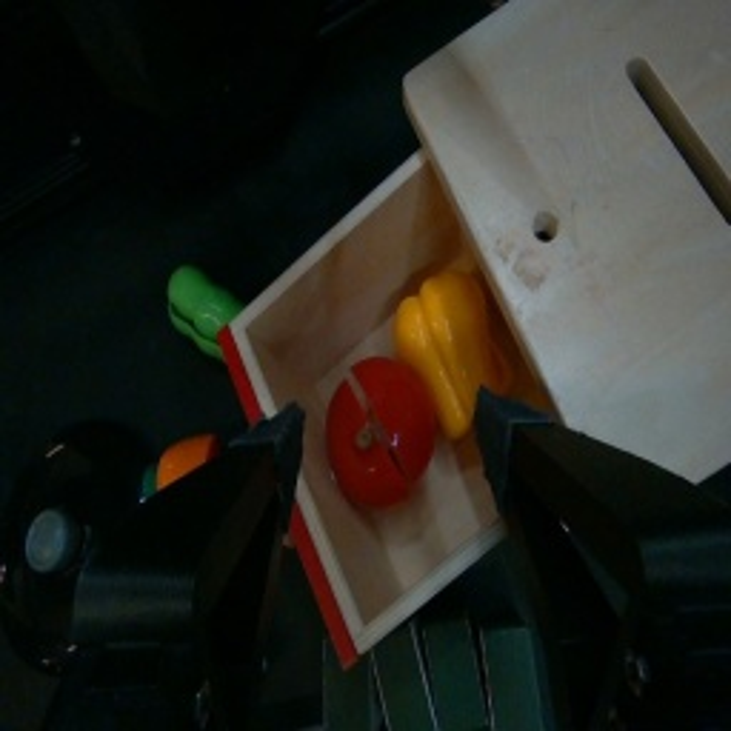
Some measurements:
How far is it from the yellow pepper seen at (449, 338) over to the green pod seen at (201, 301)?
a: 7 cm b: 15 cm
b
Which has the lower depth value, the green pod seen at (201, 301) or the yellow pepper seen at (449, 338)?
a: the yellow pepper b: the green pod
a
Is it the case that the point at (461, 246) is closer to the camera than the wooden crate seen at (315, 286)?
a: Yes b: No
b
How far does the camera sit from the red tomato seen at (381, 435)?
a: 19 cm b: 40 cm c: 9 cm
a
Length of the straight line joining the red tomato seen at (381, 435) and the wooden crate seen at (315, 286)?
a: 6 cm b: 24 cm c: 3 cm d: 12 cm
a
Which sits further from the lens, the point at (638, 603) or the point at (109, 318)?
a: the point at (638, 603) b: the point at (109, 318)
b
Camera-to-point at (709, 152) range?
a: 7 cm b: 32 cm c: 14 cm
c
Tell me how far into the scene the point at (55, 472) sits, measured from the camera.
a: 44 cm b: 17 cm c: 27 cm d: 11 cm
c
